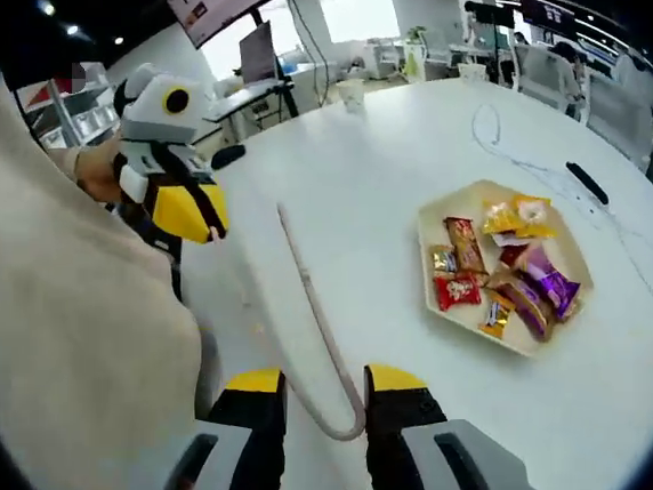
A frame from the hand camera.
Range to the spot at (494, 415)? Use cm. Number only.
12
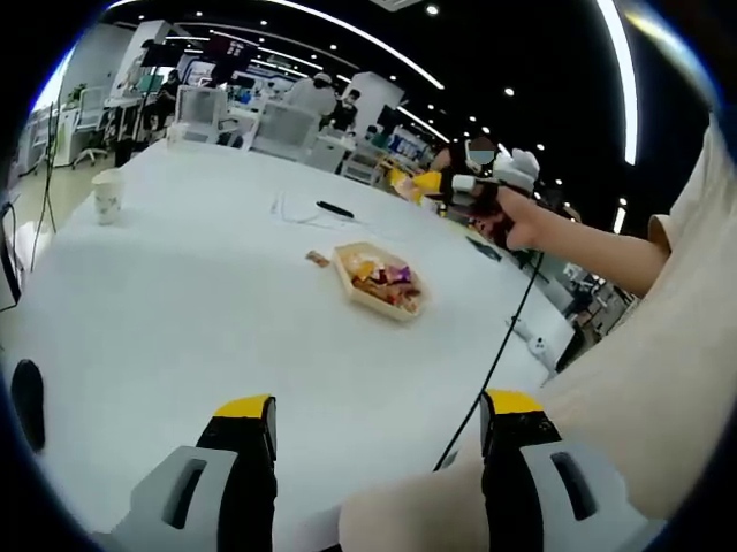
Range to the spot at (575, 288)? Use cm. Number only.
398
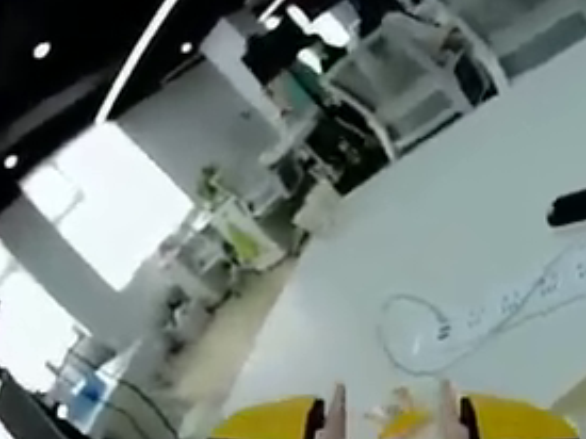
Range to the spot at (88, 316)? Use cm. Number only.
448
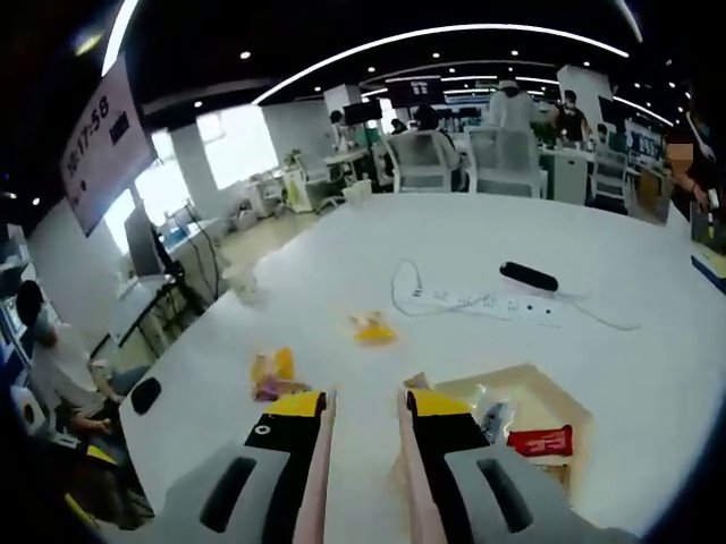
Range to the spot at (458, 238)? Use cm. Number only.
55
